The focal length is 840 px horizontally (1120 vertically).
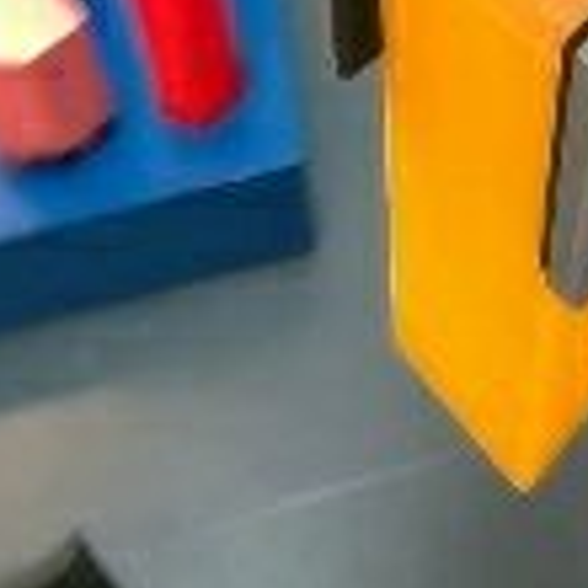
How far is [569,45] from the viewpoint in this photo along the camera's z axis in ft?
0.36

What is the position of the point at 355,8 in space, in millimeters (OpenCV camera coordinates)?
(11, -38, 147)

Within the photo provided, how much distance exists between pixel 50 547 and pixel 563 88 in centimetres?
30.6

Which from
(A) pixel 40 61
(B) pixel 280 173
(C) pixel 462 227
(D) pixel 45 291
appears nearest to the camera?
(C) pixel 462 227

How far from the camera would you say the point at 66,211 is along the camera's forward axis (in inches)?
14.77

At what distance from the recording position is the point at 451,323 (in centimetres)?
17.5

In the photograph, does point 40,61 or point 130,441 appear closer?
point 40,61

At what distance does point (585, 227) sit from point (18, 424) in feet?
1.07

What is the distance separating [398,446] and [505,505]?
0.05 m

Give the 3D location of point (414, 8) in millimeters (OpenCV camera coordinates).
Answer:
(20, -36, 139)

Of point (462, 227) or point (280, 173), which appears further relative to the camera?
point (280, 173)

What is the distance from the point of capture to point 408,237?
0.17 m

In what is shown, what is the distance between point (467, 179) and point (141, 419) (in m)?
0.27

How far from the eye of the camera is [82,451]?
383mm

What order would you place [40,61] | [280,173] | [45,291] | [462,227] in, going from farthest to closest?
[45,291] > [280,173] > [40,61] > [462,227]

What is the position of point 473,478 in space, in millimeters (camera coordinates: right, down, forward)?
(77, 59, 350)

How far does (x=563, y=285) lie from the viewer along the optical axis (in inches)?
4.96

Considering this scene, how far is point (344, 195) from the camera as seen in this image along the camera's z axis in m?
0.42

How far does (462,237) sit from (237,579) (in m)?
0.22

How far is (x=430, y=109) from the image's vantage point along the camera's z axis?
0.484 feet

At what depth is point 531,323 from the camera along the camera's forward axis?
15.0 cm

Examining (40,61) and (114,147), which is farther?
(114,147)
